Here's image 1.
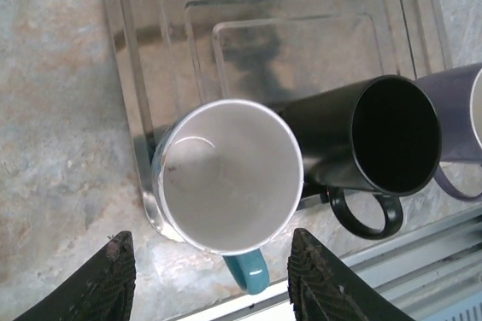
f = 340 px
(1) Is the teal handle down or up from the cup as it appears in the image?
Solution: down
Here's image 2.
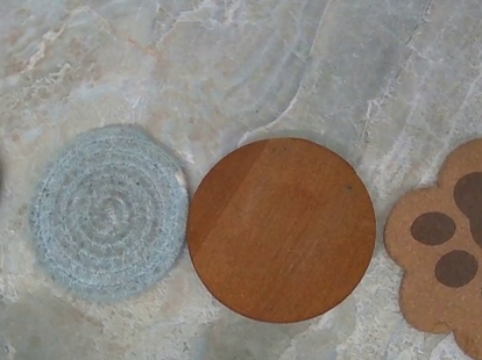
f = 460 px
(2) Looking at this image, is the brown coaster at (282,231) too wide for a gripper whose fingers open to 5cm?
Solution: yep
